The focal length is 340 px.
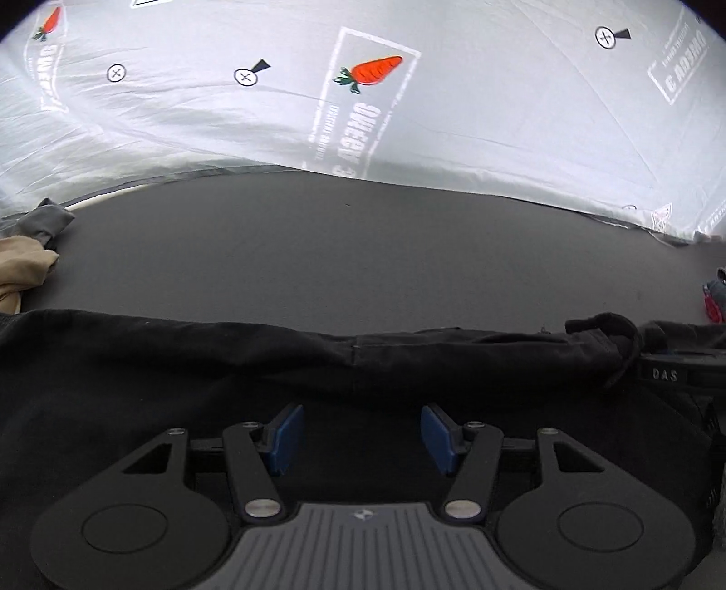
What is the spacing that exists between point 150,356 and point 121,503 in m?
0.156

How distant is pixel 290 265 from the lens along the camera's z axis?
0.305 meters

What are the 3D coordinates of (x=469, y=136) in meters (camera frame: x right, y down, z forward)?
(0.129, -0.232, 0.348)

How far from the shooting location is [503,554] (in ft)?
0.153

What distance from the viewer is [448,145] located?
363 mm

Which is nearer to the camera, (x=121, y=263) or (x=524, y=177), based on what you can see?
(x=121, y=263)

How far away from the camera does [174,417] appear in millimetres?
179

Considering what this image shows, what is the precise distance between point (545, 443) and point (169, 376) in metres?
0.202

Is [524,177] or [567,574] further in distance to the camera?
[524,177]

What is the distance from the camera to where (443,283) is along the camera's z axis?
31.0 cm

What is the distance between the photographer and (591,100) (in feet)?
0.876

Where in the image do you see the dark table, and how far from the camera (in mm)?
(363, 250), 328 mm

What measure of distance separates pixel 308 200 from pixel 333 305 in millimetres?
170

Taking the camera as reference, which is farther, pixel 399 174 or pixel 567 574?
pixel 399 174

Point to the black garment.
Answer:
(182,363)

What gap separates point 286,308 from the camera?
27.3cm

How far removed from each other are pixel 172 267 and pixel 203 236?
0.174ft

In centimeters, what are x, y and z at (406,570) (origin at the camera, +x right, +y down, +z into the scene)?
(0.7, 4.0, 4.5)

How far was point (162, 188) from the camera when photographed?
0.388m
